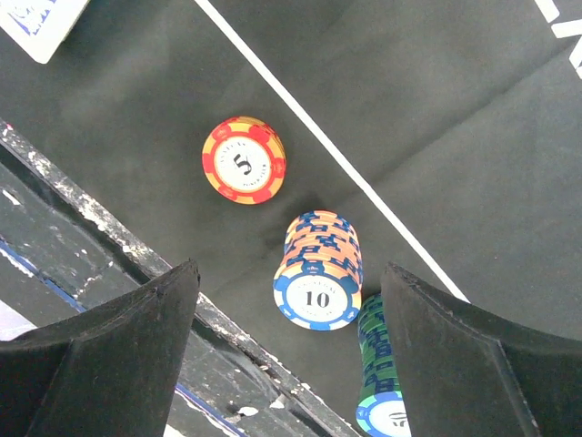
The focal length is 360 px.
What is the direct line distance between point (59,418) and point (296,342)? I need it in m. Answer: 0.19 m.
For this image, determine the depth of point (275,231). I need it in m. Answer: 0.20 m.
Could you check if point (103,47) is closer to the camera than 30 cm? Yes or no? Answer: Yes.
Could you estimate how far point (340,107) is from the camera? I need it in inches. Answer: 6 in.
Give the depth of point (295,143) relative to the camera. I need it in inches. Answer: 7 in.
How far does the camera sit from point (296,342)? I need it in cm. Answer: 24 cm.
